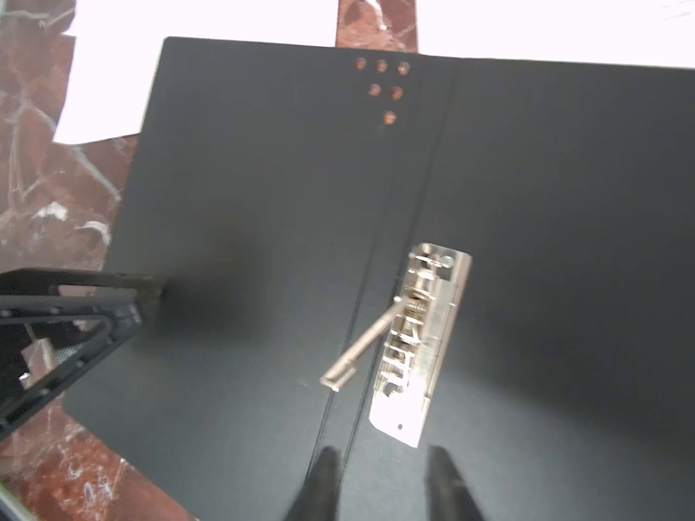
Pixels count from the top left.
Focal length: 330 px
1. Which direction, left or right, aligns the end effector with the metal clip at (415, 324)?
right
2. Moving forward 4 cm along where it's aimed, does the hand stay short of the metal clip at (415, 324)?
yes
